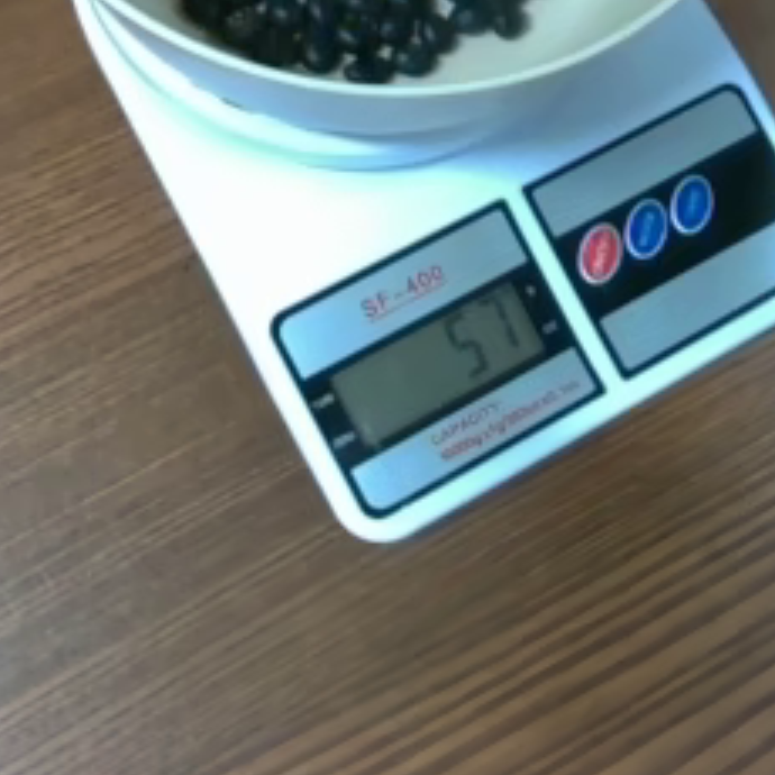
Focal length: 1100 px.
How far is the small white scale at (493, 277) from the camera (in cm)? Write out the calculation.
Physical size ≈ 14.9 cm
Opposite edges: (215, 275), (709, 13)
Size in pixels = sqrt((709 - 215)^2 + (275 - 13)^2) = 559 px
Depth = focal length * physical size / size in pixels = 1100 * 14.9 / 559 = 29.3 cm
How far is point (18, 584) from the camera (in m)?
0.267
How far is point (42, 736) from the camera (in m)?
0.259
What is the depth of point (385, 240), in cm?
27.3
